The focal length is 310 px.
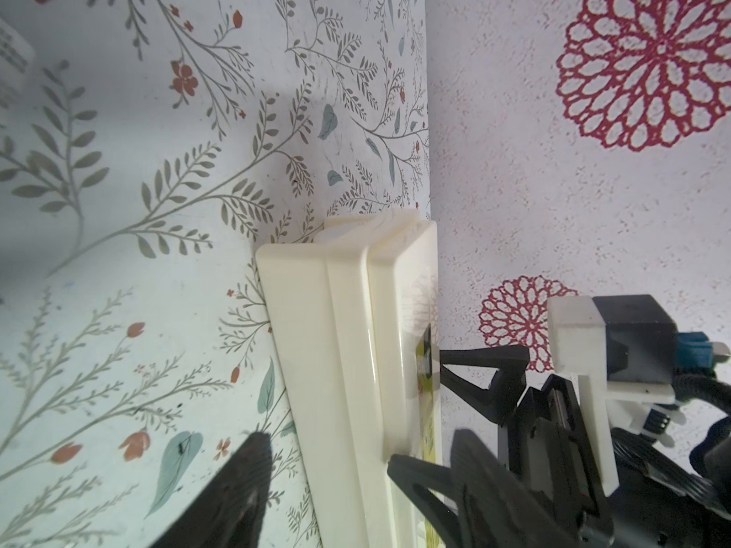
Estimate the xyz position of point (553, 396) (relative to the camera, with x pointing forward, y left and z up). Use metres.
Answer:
(0.215, -0.133, -0.081)

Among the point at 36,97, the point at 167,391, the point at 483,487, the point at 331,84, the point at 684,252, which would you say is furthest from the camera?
the point at 684,252

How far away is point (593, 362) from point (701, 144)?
0.418m

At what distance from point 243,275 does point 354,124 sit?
170 mm

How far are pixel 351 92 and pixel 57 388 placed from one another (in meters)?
0.262

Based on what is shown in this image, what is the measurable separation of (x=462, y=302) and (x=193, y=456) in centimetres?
48.7

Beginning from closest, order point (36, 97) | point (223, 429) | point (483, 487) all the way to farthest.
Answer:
point (483, 487), point (36, 97), point (223, 429)

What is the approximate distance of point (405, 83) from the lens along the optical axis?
1.206 ft

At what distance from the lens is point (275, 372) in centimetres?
20.6

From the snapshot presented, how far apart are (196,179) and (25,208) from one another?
0.061 m

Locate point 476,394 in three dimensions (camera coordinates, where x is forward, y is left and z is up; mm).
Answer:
(250, -91, -93)

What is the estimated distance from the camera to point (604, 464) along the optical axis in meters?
0.158

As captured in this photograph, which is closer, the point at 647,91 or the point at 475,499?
the point at 475,499

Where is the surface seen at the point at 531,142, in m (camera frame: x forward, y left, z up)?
(0.443, -0.243, 0.181)

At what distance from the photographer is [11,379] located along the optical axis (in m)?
0.098

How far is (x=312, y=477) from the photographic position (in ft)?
0.783

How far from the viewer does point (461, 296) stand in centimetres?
56.3

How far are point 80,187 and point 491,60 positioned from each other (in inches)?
19.75

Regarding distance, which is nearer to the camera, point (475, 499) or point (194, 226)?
point (475, 499)

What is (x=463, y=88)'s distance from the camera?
0.461m

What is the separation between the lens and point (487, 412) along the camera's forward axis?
25.2 cm

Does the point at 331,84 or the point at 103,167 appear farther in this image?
the point at 331,84

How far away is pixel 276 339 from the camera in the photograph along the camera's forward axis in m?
0.198
